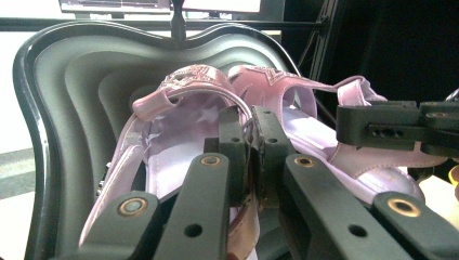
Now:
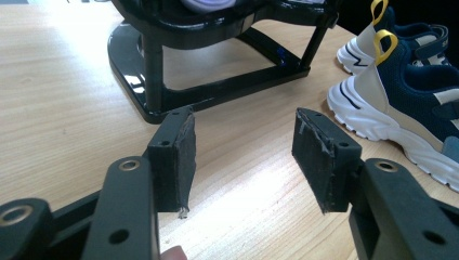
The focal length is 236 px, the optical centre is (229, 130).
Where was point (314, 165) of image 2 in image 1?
on the gripper
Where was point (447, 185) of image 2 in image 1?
out of view
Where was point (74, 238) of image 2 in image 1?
on the gripper
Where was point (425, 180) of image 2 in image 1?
out of view
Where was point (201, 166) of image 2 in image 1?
out of view
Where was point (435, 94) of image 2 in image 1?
out of view
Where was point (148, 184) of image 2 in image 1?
on the gripper
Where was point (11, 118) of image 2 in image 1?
out of view
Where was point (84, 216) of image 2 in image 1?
on the gripper
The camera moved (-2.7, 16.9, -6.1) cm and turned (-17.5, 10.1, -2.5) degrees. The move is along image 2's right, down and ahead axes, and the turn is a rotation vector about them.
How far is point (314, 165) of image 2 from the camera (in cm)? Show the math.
Same point in image 1: it moves with the camera, so can't triangulate
Estimated depth ≈ 9.3 cm
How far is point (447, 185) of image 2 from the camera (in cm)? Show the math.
Same point in image 1: out of view, so can't triangulate
Estimated depth ≈ 26.2 cm
